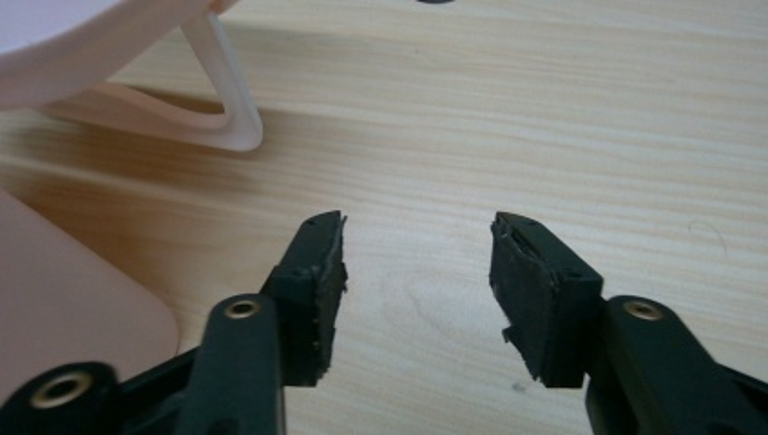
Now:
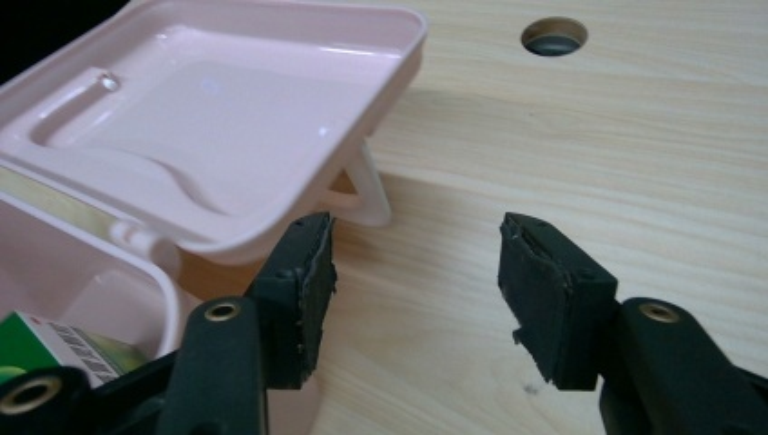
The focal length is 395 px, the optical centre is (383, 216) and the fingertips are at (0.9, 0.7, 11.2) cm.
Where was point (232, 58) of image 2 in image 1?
out of view
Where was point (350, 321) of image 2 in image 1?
[220, 256]
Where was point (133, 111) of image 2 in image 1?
out of view
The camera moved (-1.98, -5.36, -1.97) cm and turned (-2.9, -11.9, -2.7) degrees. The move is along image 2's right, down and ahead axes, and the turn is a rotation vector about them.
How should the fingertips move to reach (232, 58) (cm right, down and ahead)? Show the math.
Match in image 1: out of view, so can't triangulate
Depth: about 24.5 cm
Right of the camera = (x - centre x) * depth / focal length = (232 - 383) * 24.5 / 395 = -9.4 cm
Down from the camera = (y - centre y) * depth / focal length = (58 - 216) * 24.5 / 395 = -9.8 cm
From the fingertips = (right, down, depth) - fingertips = (-9.4, -9.8, 24.5) - (0.9, 0.7, 11.2) = (-10.3, -10.5, 13.3) cm
If I closed now, would that point be between the fingertips? no
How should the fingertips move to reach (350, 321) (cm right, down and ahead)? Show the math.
Match in image 1: (220, 256)
Lens distortion: small
Corrected for the turn = (220, 256) rotated by (2.9, 11.9, 2.7) degrees = (309, 229)
Disparity in y = 229 - 321 = -92 px
Pixels from centre = 229 - 216 = 13 px
Depth = (focal length * move down - pixels from centre * move ahead) / disparity = (395 * (-5.36) - 13 * (-1.97)) / (-92) = (-2117.2 - (-25.61)) / (-92) = -2091.59 / (-92) = 22.7 cm
Right of the camera = (x - centre x) * depth / focal length = (350 - 383) * 22.7 / 395 = -1.9 cm
Down from the camera = (y - centre y) * depth / focal length = (321 - 216) * 22.7 / 395 = 6.0 cm
From the fingertips = (right, down, depth) - fingertips = (-1.9, 6.0, 22.7) - (0.9, 0.7, 11.2) = (-2.8, 5.3, 11.5) cm
If I closed now, would that point be between the fingertips? no
